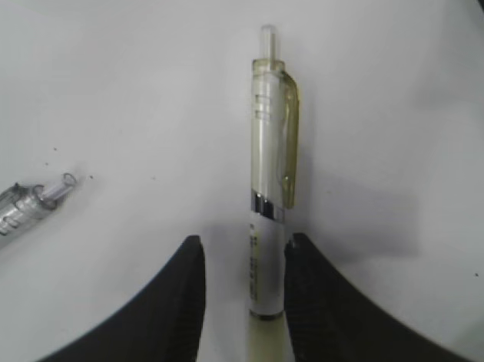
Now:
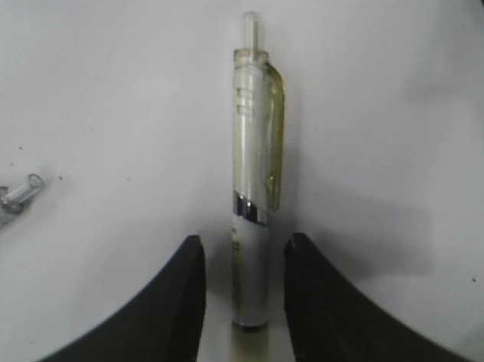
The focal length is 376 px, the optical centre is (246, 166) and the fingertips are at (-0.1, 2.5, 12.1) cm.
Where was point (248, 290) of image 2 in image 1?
[265, 281]
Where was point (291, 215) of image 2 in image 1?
[305, 214]
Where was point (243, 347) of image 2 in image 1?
[260, 334]
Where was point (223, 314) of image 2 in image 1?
[242, 303]
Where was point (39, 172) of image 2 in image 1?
[72, 172]
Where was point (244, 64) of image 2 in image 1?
[262, 72]
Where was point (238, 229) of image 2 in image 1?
[256, 225]
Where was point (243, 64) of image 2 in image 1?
[261, 72]
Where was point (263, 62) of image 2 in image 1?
[279, 71]
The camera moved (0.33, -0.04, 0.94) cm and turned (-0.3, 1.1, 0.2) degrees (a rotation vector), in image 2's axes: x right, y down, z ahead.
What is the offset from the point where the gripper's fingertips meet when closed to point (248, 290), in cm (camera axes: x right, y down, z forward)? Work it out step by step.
In image 1: (265, 281)
Lens distortion: small
With the camera's turn undone = (265, 281) rotated by (0.3, -1.1, -0.2) degrees = (258, 279)
Shift in y = 279 - 290 = -11 px
Pixels from centre = 279 - 166 = 113 px
Depth = (focal length * move down - pixels from centre * move ahead) / shift = (376 * (-0.04) - 113 * 0.94) / (-11) = (-15.04 - 106.22) / (-11) = -121.26 / (-11) = 11.0 cm
Right of the camera = (x - centre x) * depth / focal length = (248 - 246) * 11.0 / 376 = 0.1 cm
Down from the camera = (y - centre y) * depth / focal length = (290 - 166) * 11.0 / 376 = 3.6 cm
Offset = (right, down, depth) - fingertips = (0.1, 3.6, 11.0) - (-0.1, 2.5, 12.1) = (0.2, 1.1, -1.1) cm
Is that point where the fingertips would close? yes
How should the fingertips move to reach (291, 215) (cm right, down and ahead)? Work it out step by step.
In image 1: (305, 214)
Lens distortion: small
With the camera's turn undone = (305, 214) rotated by (0.3, -1.1, -0.2) degrees = (298, 212)
Shift in x = 298 - 291 = 7 px, too small to triangulate
Estimated depth: about 12.3 cm
Right of the camera = (x - centre x) * depth / focal length = (291 - 246) * 12.3 / 376 = 1.5 cm
Down from the camera = (y - centre y) * depth / focal length = (215 - 166) * 12.3 / 376 = 1.6 cm
Offset = (right, down, depth) - fingertips = (1.5, 1.6, 12.3) - (-0.1, 2.5, 12.1) = (1.6, -0.9, 0.2) cm
Is that point where the fingertips would close? maybe
